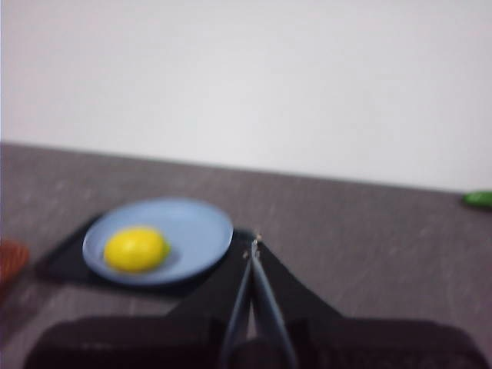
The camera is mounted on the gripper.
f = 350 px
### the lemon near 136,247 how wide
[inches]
approx. 3.1 inches

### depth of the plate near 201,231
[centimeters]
approx. 52.8 centimeters

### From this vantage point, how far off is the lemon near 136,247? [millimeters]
approx. 416 millimeters

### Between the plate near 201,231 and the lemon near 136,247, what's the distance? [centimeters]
approx. 12.7 centimeters

